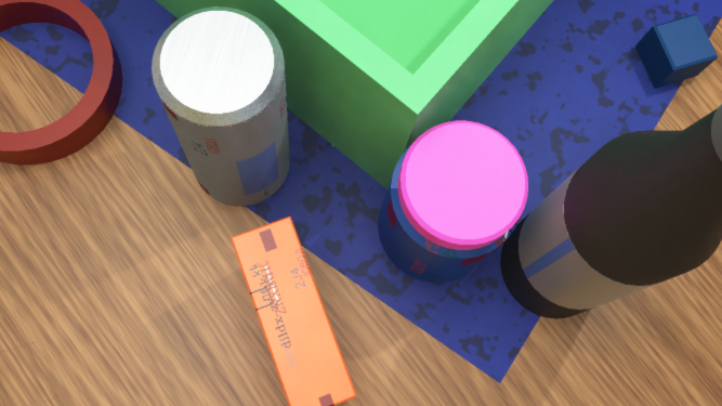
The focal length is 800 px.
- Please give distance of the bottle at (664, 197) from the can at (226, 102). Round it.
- Just about 17 cm.
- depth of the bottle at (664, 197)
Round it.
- It's about 28 cm away.
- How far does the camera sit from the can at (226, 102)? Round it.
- Somewhere near 32 cm.
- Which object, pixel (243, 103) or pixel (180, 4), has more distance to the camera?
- That would be pixel (180, 4).
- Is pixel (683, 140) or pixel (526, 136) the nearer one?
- Looks like pixel (683, 140).
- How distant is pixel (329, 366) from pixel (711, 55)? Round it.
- Roughly 29 cm.
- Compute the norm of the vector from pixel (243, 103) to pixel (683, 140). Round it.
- They're about 16 cm apart.
